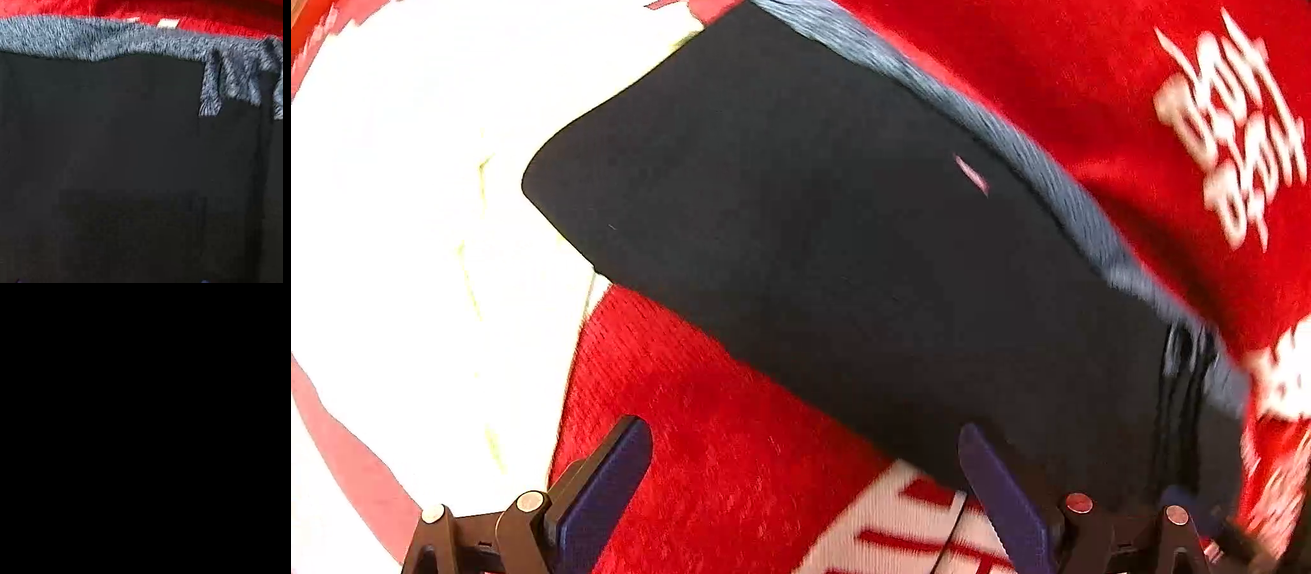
The direct distance between the pants seen at <118, 180> and the blue-grey waistband seen at <71, 36> works out to 10.4 centimeters.
Measured in 3D, the distance from the spot at <251, 17> to the spot at <48, 111> is 16.9 centimeters.
The depth of the blue-grey waistband seen at <71, 36> is 17.8 centimeters.
The direct distance between the spot at <41, 257> and the spot at <87, 12> works out to 20.6 centimeters.
